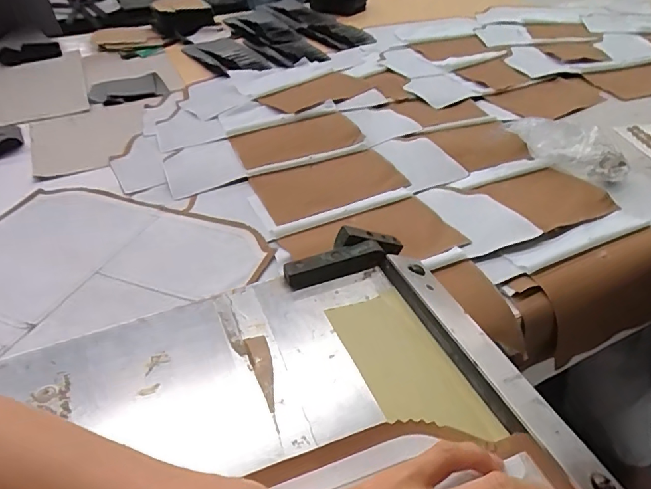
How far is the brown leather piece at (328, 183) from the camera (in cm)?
69.5
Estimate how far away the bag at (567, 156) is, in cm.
70.8
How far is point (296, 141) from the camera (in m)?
0.785
